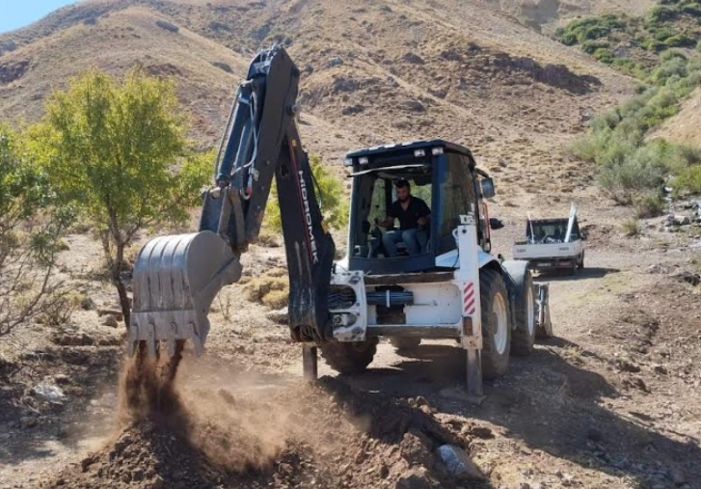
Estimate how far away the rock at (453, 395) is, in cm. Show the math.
Edges: (439, 393), (469, 396)
Real span ≈ 34.8 cm
Apparent span = √((469 - 439)² + (396 - 393)²) = 30 px
Focal length ≈ 780 px
Distance = focal length · real span / apparent span = 780 · 34.8 / 30 = 904.8 cm
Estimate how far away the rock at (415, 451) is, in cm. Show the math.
Edges: (417, 430), (417, 464)
Real span ≈ 28.3 cm
Apparent span = 464 - 430 = 34 px
Distance = focal length · real span / apparent span = 780 · 28.3 / 34 = 649.2 cm
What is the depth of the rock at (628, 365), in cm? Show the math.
Edges: (616, 363), (640, 369)
Real span ≈ 36.2 cm
Apparent span = √((640 - 616)² + (369 - 363)²) = 25 px
Distance = focal length · real span / apparent span = 780 · 36.2 / 25 = 1129.4 cm
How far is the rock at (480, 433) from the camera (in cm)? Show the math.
Edges: (470, 430), (494, 436)
Real span ≈ 24.4 cm
Apparent span = √((494 - 470)² + (436 - 430)²) = 25 px
Distance = focal length · real span / apparent span = 780 · 24.4 / 25 = 761.3 cm
